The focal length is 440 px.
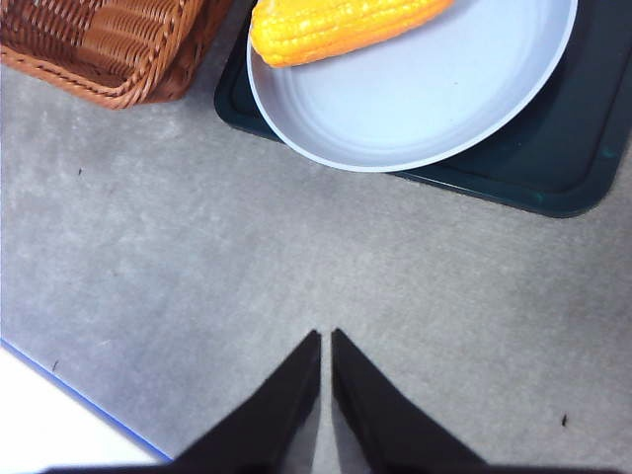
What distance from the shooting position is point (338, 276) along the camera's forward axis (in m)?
0.278

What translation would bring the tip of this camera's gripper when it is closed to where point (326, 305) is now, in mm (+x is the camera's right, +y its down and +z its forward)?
(1, 14, 153)

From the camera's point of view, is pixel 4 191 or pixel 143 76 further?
pixel 4 191

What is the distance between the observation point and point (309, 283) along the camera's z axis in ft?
0.929

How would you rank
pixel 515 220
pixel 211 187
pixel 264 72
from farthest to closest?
pixel 211 187, pixel 264 72, pixel 515 220

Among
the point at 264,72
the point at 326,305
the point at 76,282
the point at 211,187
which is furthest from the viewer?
the point at 76,282

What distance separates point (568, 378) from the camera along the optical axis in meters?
0.224

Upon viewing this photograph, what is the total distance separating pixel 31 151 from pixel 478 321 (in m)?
0.405

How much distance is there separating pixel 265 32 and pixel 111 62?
6.82 inches

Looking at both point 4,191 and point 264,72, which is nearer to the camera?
point 264,72

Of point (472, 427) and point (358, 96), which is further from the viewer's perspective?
point (358, 96)

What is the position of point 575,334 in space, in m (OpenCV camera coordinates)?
(0.127, 0.050, 0.227)

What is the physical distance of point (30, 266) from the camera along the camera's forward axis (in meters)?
0.375

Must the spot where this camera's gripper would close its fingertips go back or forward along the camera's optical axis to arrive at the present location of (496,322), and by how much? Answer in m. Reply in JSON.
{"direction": "forward", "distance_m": 0.117}

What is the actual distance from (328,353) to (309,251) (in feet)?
0.569

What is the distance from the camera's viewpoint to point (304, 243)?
0.953ft

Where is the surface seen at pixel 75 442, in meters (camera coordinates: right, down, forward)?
(-0.179, 0.149, 0.321)

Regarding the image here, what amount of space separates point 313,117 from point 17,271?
0.943 ft

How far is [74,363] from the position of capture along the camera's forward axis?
336 millimetres

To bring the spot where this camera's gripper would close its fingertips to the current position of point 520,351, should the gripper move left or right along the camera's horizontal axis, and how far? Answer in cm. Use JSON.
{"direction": "right", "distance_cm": 10.2}

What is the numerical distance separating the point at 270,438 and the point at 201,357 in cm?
24.5

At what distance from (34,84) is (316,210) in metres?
0.328

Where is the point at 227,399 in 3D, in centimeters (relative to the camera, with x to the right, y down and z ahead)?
(-6.2, 10.5, 28.6)

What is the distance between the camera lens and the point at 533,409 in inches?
8.90

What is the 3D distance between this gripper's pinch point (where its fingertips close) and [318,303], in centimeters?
15.6

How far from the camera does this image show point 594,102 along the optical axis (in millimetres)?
244

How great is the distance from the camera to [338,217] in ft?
0.939
